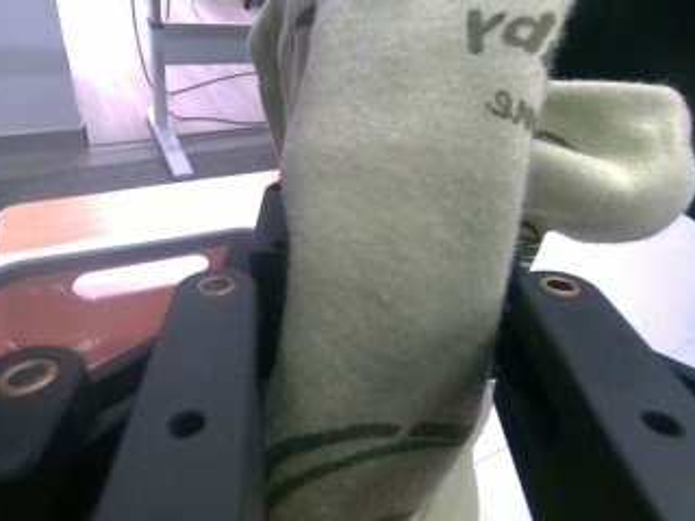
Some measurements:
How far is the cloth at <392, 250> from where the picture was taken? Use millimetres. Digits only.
75
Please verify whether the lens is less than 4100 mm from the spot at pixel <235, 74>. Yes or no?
Yes.
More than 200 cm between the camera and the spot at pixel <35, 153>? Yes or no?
No.
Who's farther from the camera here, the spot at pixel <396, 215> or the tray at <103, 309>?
tray at <103, 309>
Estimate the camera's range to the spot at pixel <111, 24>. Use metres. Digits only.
2.423
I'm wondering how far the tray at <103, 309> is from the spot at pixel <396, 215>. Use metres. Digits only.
0.280
